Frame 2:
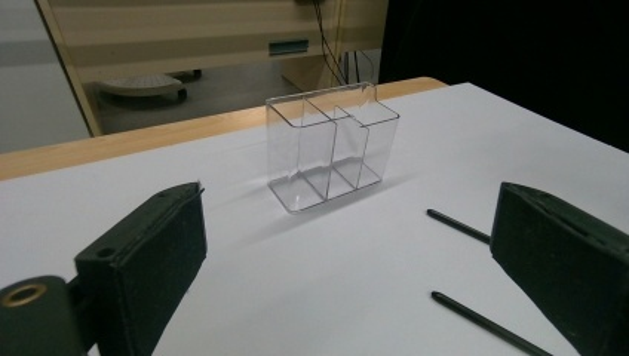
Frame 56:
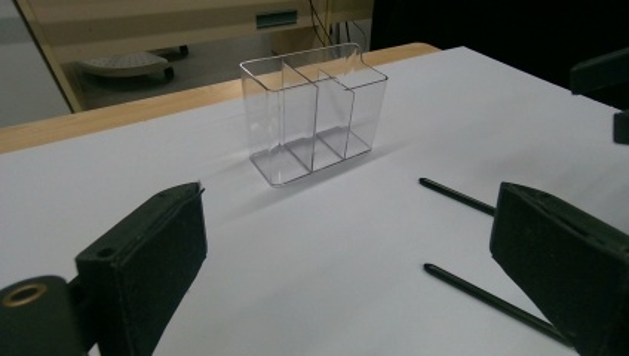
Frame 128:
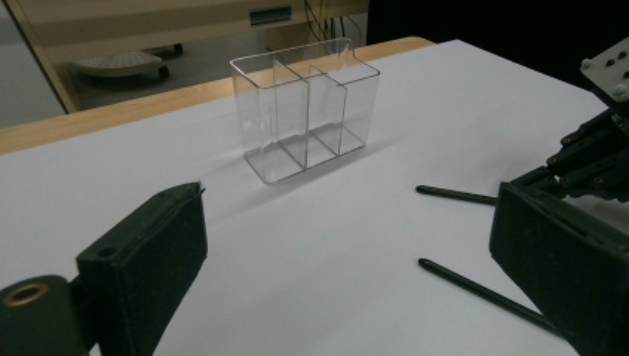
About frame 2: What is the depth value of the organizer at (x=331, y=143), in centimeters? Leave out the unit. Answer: 30
